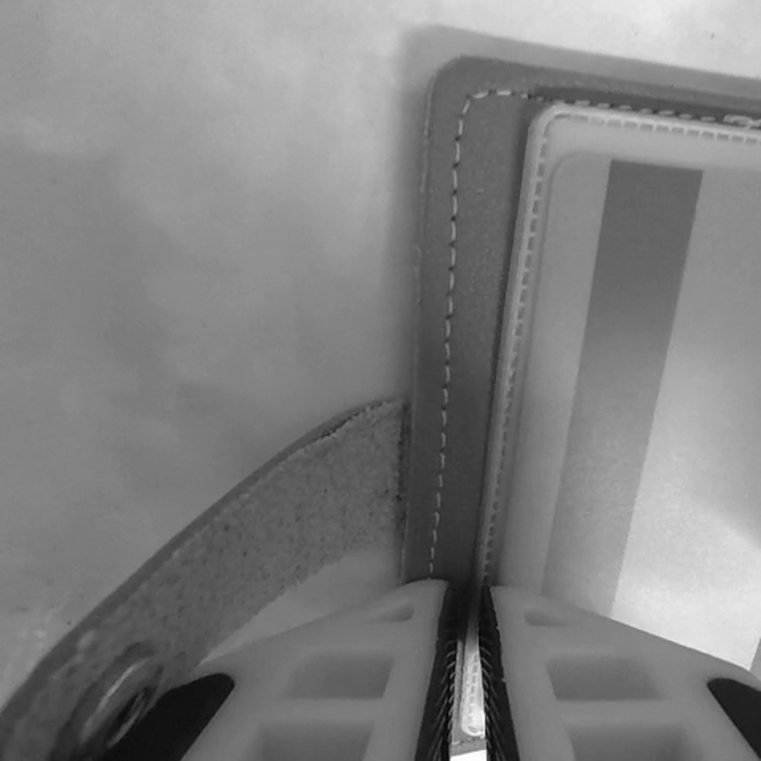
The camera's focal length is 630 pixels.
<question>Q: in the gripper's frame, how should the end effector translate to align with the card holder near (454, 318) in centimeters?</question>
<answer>Move 0.2 centimeters left and 4.6 centimeters up to align with the card holder near (454, 318).</answer>
